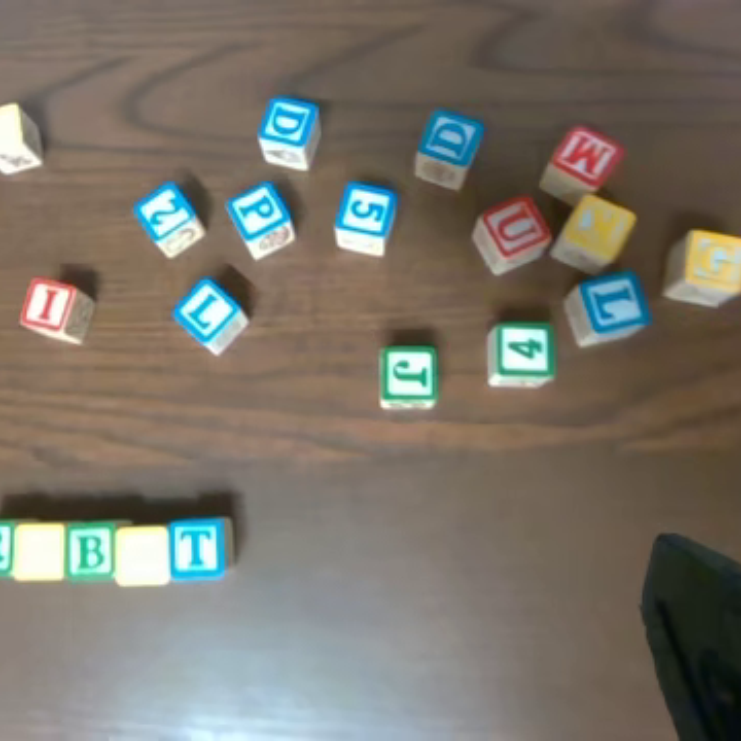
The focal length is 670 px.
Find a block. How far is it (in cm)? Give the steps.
Location: (451, 134)
Endpoints: (434, 183), (459, 116)
Size in pixels = sqrt((459 - 434)^2 + (183 - 116)^2) = 72 px
Real size ≈ 4.1 cm
Depth = focal length * real size / size in pixels = 670 * 4.1 / 72 = 38.2 cm
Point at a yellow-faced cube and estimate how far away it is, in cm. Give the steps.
Location: (709, 260)
Endpoints: (701, 302), (714, 234)
Size in pixels = sqrt((714 - 701)^2 + (302 - 234)^2) = 69 px
Real size ≈ 3.8 cm
Depth = focal length * real size / size in pixels = 670 * 3.8 / 69 = 36.9 cm
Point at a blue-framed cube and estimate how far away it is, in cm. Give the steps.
Location: (210, 315)
Endpoints: (189, 294), (233, 338)
Size in pixels = sqrt((233 - 189)^2 + (338 - 294)^2) = 62 px
Real size ≈ 3.6 cm
Depth = focal length * real size / size in pixels = 670 * 3.6 / 62 = 38.9 cm
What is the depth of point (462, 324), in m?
0.400
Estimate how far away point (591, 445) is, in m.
0.377
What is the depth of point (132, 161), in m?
0.452
